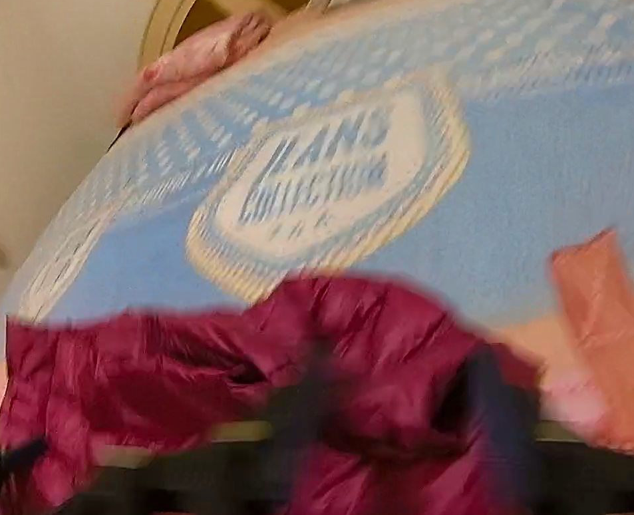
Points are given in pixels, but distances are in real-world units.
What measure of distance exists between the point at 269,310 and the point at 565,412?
7.43 inches

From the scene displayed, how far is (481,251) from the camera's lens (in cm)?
25.8

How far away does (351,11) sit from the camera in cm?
103.3

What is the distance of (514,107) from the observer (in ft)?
1.16

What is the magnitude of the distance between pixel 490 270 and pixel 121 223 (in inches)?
23.91

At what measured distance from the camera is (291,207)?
1.342 ft

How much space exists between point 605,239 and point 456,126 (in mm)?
207

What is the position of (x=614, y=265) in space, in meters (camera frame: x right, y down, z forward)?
(0.176, 0.006, 0.196)

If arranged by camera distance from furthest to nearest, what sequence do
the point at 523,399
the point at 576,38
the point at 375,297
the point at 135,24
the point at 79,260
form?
the point at 135,24 → the point at 79,260 → the point at 576,38 → the point at 375,297 → the point at 523,399

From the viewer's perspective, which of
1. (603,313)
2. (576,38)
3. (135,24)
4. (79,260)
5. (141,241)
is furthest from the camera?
(135,24)

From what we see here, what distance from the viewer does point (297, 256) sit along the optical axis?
351 mm

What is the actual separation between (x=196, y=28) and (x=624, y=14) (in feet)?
5.37

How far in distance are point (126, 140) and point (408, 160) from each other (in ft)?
3.79

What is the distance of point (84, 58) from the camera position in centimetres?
172.2

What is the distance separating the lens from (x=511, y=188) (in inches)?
11.11

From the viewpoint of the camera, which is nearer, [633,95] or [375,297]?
[375,297]

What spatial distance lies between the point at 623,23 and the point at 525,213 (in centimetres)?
42.9

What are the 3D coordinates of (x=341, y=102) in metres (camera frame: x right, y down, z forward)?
(0.029, -0.217, 0.543)

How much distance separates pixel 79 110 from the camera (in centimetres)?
194.7

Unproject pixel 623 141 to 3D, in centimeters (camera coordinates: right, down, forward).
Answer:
(24.9, -9.8, 25.7)

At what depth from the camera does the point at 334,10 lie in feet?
3.74

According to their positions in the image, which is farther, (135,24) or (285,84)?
(135,24)

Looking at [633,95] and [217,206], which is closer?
[633,95]
